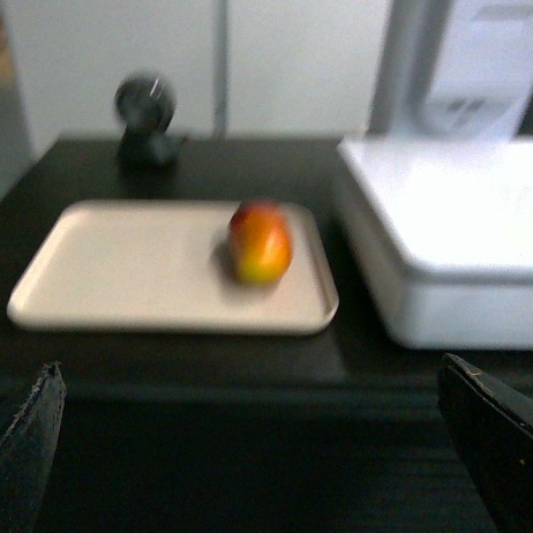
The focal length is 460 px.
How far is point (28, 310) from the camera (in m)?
0.435
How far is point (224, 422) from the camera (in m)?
0.370
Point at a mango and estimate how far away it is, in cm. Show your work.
Position in the image: (259, 244)
Edge pixels: (229, 243), (292, 243)
Size in pixels = 292 - 229 = 63 px
Physical size ≈ 6.2 cm
Distance = focal length · physical size / size in pixels = 460 · 6.2 / 63 = 45.3 cm
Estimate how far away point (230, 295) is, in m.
0.447
